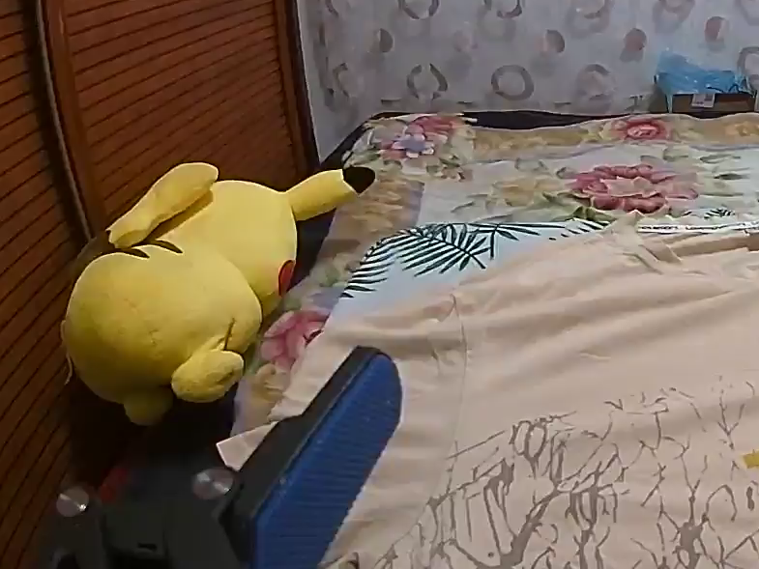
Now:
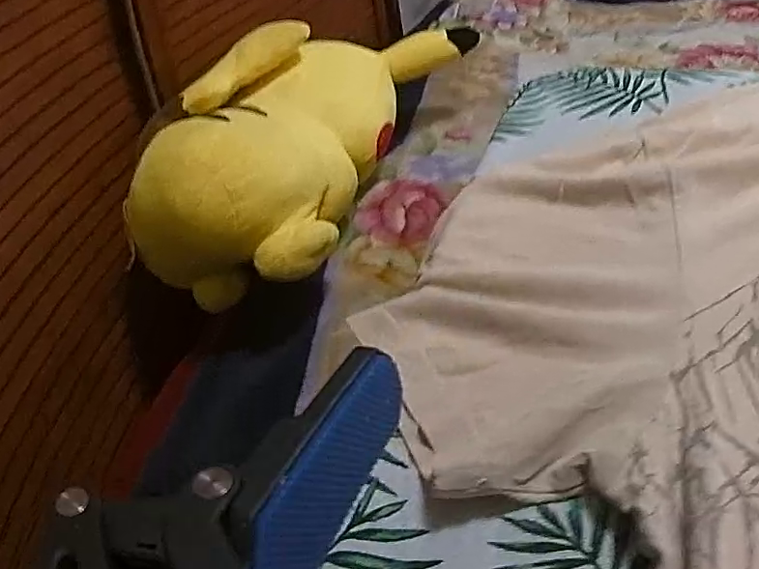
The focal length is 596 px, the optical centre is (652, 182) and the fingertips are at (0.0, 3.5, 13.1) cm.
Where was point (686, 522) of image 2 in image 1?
out of view
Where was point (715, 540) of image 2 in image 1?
out of view
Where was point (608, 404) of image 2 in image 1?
[379, 519]
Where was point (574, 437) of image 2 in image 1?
[354, 541]
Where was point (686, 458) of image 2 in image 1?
[429, 563]
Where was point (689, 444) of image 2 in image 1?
[433, 553]
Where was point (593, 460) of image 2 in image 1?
[360, 558]
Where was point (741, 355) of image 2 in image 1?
[489, 487]
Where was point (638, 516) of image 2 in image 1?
out of view
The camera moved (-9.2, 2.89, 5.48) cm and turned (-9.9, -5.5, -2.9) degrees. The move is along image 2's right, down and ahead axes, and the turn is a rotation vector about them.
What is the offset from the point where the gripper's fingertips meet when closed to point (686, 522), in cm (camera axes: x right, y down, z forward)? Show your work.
In image 1: out of view, so can't triangulate
Depth by eye ≈ 15.9 cm
Right of the camera ≈ 1.0 cm
Down from the camera ≈ 10.3 cm
From the fingertips = (right, down, depth) - fingertips = (1.0, 10.3, 15.9) - (0.0, 3.5, 13.1) = (1.0, 6.8, 2.8) cm
Between the fingers? no
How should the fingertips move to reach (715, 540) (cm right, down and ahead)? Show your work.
In image 1: out of view, so can't triangulate
Depth by eye ≈ 15.4 cm
Right of the camera ≈ 1.9 cm
Down from the camera ≈ 10.7 cm
From the fingertips = (right, down, depth) - fingertips = (1.9, 10.7, 15.4) - (0.0, 3.5, 13.1) = (1.9, 7.2, 2.3) cm
Between the fingers? no
